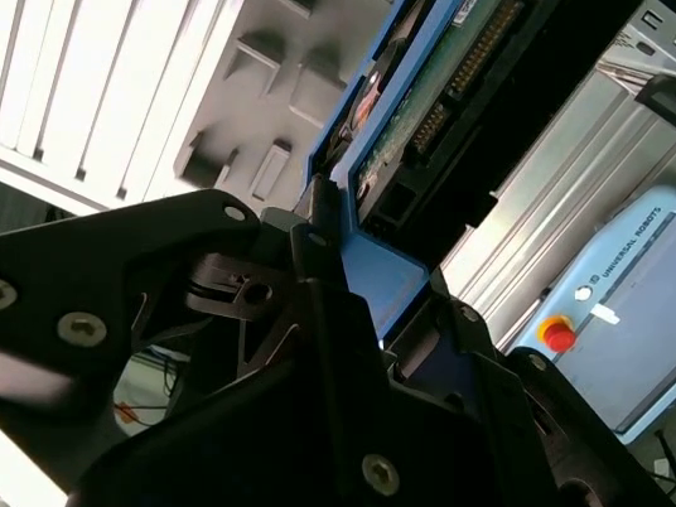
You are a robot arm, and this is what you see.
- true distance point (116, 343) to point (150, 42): 41.1 cm.
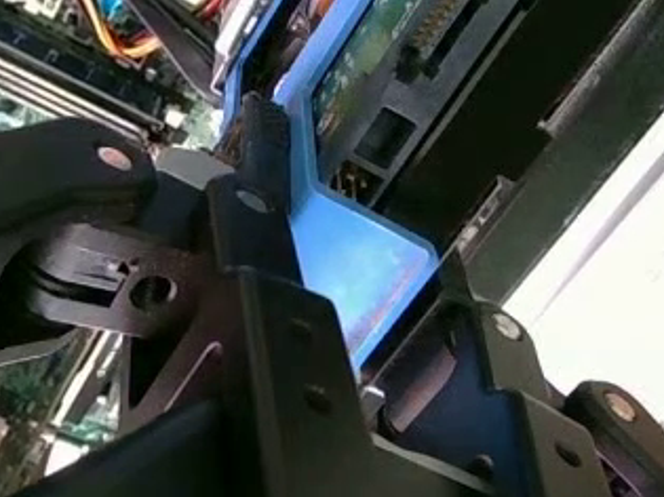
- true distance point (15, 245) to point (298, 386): 3.6 cm.
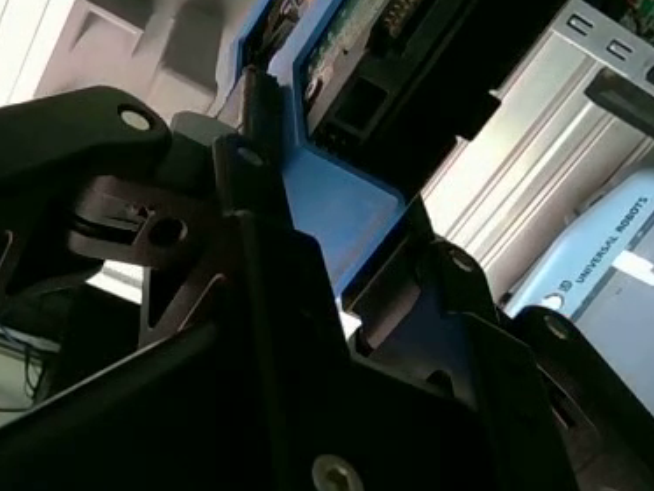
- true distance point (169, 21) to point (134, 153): 36.1 cm.
